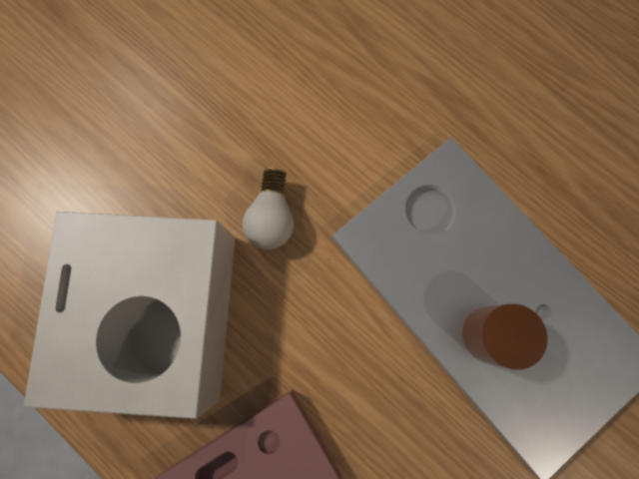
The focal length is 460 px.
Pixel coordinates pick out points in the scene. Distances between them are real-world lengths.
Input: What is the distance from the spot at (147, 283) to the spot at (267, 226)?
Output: 66 mm.
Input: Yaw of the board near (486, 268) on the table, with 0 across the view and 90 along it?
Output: 50°.
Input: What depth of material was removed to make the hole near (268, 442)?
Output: 4 mm.
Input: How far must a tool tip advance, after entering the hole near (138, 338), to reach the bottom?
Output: 38 mm.
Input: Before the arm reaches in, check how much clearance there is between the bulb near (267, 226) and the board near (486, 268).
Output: 22 mm.
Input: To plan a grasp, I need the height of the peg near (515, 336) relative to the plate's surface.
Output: 32 mm.
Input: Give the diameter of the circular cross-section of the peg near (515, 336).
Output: 31 mm.
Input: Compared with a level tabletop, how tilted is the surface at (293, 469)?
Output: 0°.
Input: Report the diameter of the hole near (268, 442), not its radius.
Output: 12 mm.
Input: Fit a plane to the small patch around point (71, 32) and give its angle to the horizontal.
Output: 0°.
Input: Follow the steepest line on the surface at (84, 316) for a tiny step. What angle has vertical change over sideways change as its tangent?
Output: 0°.
